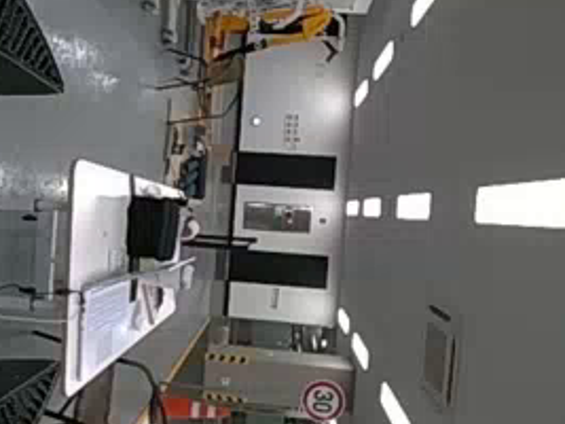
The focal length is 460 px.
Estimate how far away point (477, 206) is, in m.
3.518
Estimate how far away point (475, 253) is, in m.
3.582
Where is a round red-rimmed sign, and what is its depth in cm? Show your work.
Pixel: (322, 395)
Opposite edges: (301, 400), (343, 400)
Span in pixels = 343 − 301 = 42 px
Actual span ≈ 44.1 cm
Distance = focal length × actual span / span in pixels = 460 × 44.1 / 42 = 483.0 cm
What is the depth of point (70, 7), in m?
2.460
